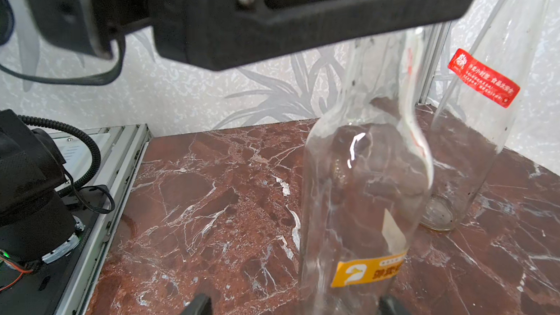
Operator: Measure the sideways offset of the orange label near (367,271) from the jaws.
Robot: right 1.5 inches
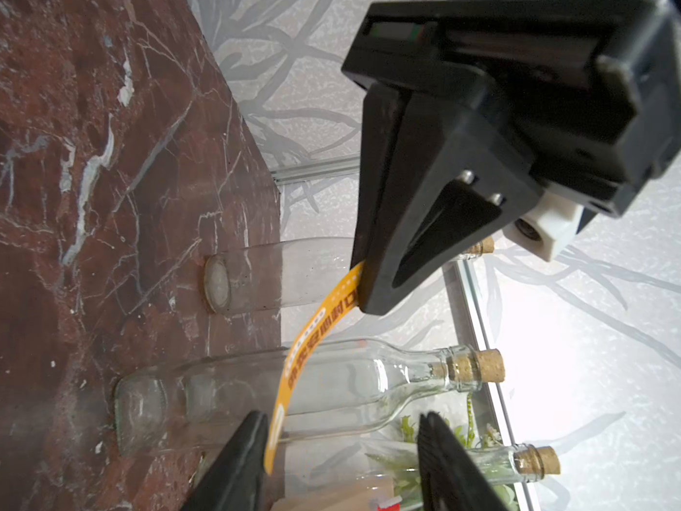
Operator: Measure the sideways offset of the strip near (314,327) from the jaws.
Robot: left 0.4 inches
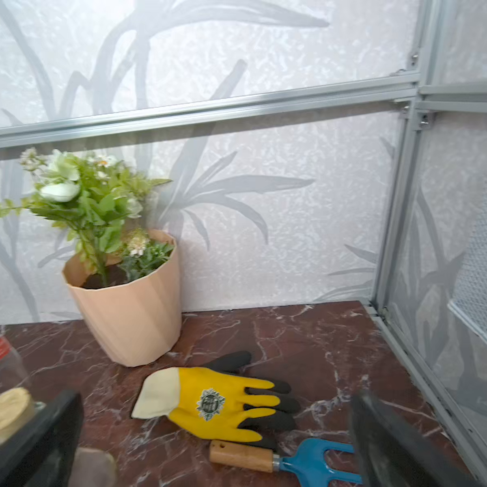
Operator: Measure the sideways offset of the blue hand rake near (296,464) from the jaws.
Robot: right 4.0 inches
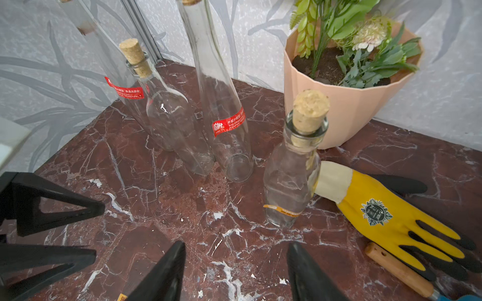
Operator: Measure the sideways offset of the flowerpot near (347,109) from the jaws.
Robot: right 6.6 inches
